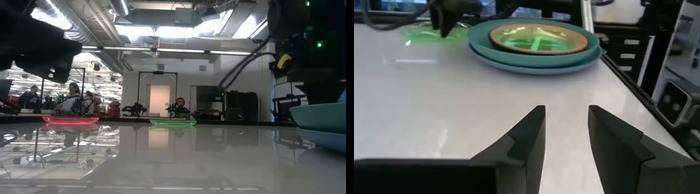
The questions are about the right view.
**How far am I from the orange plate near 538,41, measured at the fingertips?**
Around 379mm.

